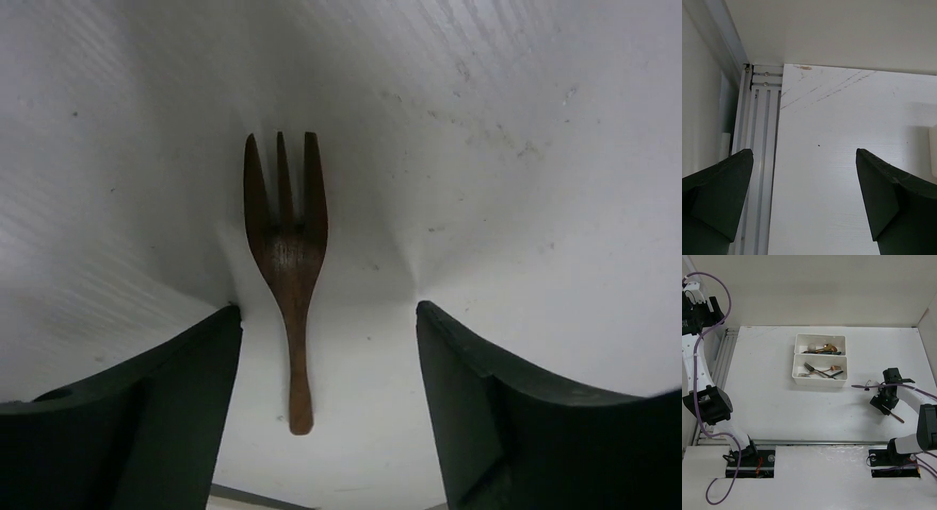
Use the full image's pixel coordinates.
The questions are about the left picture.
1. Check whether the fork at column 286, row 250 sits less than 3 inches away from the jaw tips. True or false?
True.
